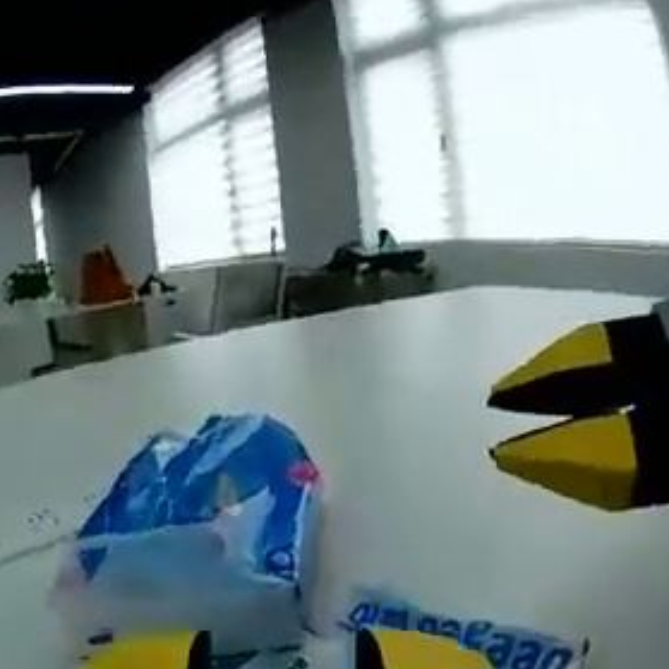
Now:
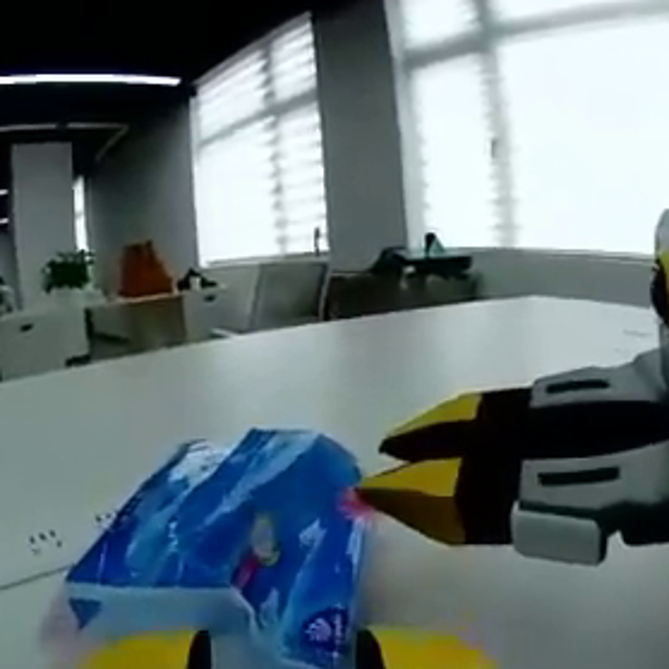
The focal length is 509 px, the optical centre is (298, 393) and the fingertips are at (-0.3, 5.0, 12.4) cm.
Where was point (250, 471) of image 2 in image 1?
[213, 445]
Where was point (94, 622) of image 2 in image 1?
[102, 570]
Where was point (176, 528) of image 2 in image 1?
[163, 487]
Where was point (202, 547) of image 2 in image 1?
[185, 498]
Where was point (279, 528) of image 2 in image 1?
[239, 489]
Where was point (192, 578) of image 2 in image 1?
[180, 519]
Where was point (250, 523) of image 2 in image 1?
[216, 486]
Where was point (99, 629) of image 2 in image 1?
[106, 582]
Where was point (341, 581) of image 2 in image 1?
[296, 528]
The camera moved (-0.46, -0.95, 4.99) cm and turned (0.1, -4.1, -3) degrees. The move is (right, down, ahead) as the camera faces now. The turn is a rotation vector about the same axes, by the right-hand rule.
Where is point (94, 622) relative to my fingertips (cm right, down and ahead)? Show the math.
In image 1: (102, 570)
Lens distortion: too large to triangulate
Estimated depth ≈ 15.5 cm
Right of the camera ≈ -7.1 cm
Down from the camera ≈ 8.0 cm
From the fingertips = (right, down, depth) − fingertips = (-7.1, 8.0, 15.5) − (-0.3, 5.0, 12.4) = (-6.8, 3.0, 3.1) cm
Is that point where the fingertips would close? no
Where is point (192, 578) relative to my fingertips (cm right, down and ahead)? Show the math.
In image 1: (180, 519)
Lens distortion: too large to triangulate
Estimated depth ≈ 15.0 cm
Right of the camera ≈ -3.3 cm
Down from the camera ≈ 5.8 cm
From the fingertips = (right, down, depth) − fingertips = (-3.3, 5.8, 15.0) − (-0.3, 5.0, 12.4) = (-3.0, 0.8, 2.6) cm
Is that point where the fingertips would close? no
